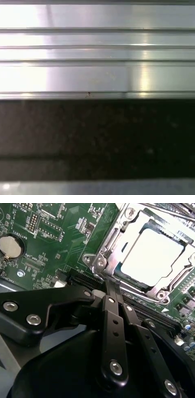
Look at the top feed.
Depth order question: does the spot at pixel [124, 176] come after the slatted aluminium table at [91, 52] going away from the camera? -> No.
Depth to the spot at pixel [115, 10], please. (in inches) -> Somewhere near 7.9 inches.
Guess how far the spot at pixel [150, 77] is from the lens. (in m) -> Roughly 0.203 metres from the viewpoint.
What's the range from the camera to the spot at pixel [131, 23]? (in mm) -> Somewhere near 200 millimetres.
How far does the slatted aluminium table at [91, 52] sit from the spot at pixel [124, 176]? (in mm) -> Somewhere around 145 millimetres.
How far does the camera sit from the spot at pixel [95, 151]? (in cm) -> The depth is 17.1 centimetres.
